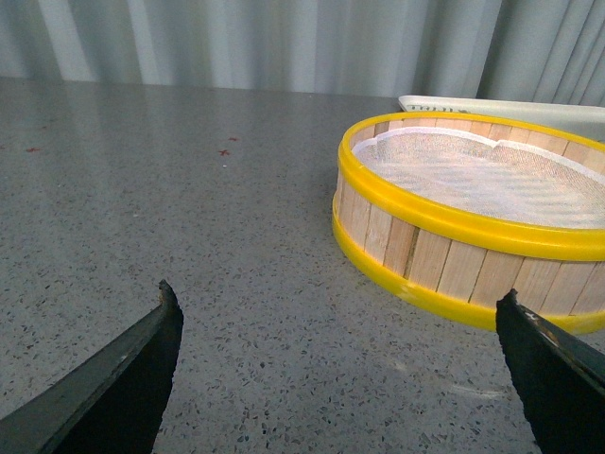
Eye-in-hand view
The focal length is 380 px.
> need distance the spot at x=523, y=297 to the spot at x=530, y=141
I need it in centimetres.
20.9 centimetres
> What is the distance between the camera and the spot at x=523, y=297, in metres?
0.196 metres
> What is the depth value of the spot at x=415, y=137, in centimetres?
35.8 centimetres
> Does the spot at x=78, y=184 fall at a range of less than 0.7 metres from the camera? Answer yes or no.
Yes
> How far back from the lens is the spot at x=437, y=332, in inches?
8.2 inches
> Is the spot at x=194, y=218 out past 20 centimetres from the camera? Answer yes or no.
Yes
